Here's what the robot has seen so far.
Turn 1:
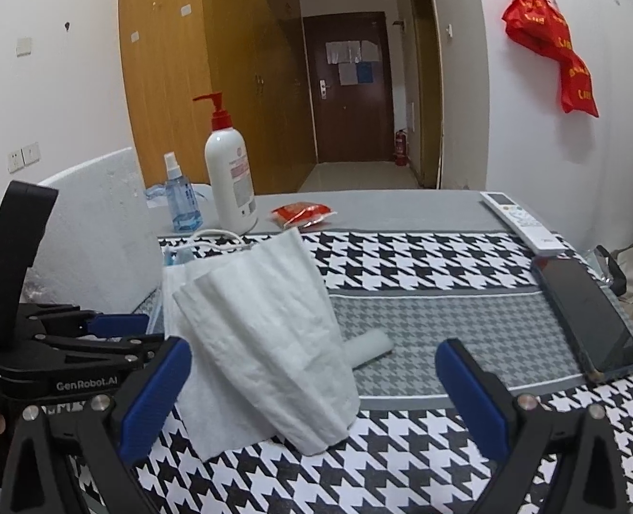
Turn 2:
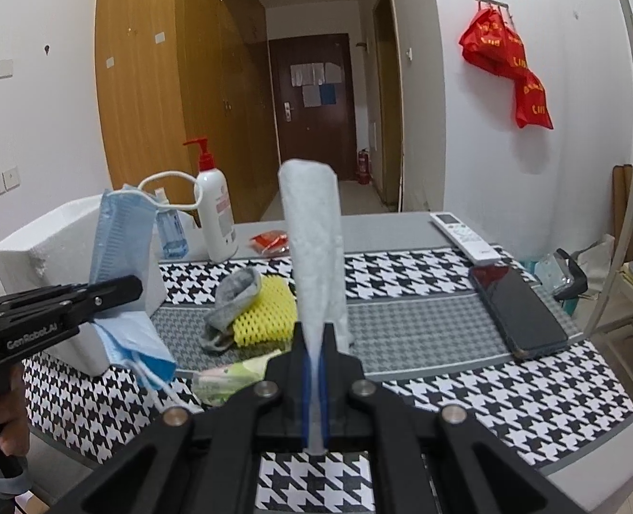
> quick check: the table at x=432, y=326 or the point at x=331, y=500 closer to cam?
point at x=331, y=500
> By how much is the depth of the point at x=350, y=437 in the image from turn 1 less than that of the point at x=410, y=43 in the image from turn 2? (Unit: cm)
121.9
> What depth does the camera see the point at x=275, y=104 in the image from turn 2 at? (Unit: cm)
347.3
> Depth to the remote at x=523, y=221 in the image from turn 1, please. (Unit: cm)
31.9
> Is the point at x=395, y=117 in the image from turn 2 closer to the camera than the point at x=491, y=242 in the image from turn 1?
No
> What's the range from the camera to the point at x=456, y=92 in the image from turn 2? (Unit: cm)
106.2
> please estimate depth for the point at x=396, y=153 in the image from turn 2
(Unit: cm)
264.4
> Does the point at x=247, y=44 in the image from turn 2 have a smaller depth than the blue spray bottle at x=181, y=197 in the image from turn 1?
No
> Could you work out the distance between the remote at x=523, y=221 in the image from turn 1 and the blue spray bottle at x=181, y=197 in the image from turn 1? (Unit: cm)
50.0
